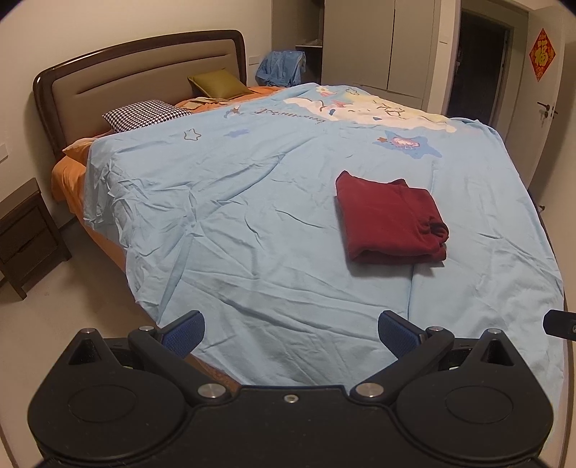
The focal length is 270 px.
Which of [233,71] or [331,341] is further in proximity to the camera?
[233,71]

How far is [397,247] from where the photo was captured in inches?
18.33

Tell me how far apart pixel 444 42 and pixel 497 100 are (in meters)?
1.80

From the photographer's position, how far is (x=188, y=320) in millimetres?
124

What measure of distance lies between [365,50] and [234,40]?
144.9 centimetres

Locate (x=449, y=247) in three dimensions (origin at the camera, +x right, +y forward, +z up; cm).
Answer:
(34.7, 52.9, 0.5)

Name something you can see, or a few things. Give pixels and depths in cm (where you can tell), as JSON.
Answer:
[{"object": "houndstooth pillow", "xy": [146, 113], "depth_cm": 119.3}, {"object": "doorway", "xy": [479, 61], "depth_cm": 261.9}, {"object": "light blue bedsheet", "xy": [252, 223], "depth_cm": 57.0}, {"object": "wardrobe", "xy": [382, 43], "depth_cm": 218.1}, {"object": "dark red garment", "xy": [389, 218], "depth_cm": 52.9}, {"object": "dark nightstand", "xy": [25, 234]}]

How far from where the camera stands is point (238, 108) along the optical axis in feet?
4.03

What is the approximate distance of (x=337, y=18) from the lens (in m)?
2.20

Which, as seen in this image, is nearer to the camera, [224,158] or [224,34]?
[224,158]

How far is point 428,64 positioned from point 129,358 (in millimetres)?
3203

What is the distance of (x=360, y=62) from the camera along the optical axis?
2.45 meters

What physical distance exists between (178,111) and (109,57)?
2.374 ft

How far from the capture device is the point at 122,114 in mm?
1172

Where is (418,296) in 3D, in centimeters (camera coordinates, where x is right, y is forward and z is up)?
(22.3, 44.0, -8.3)

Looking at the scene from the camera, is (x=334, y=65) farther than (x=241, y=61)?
Yes

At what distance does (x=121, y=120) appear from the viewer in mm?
1162

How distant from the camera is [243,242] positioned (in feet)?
1.74
